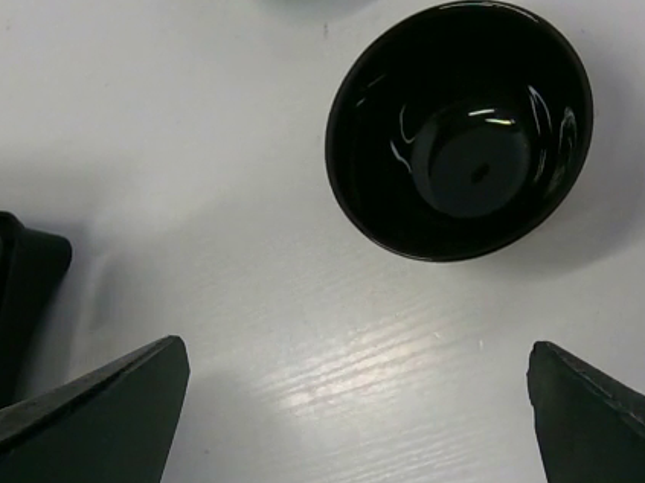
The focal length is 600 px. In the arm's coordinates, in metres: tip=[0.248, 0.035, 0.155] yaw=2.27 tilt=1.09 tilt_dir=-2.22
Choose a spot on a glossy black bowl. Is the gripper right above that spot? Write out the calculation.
Glossy black bowl: pixel (459, 131)
Spot straight below the gripper: (487, 369)
Gap right in the image: about -0.006 m
Gap up in the image: about 0.113 m
Image right, in the arm's axes = (cos(yaw), sin(yaw)) = (cos(2.27), sin(2.27)) = (-0.644, 0.765)
Image up, in the arm's axes = (-sin(yaw), cos(yaw)) = (-0.765, -0.644)
Move = gap right * image right + gap up * image up = -0.006 * (-0.644, 0.765) + 0.113 * (-0.765, -0.644) = (-0.083, -0.077) m
Goal = tip + move = (0.248, 0.035) + (-0.083, -0.077) = (0.165, -0.042) m
Distance to move = sqrt((-0.083)^2 + (-0.077)^2) = 0.113 m
Lined up (within 0.02 m)? 0.113 >= 0.02, so no
